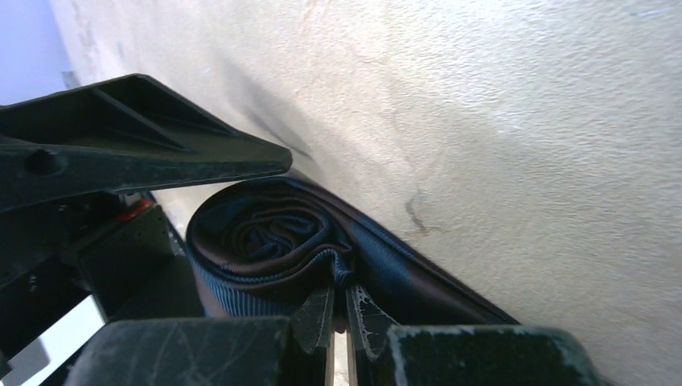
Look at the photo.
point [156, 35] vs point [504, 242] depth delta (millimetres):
145
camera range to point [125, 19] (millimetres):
283
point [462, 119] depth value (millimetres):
95
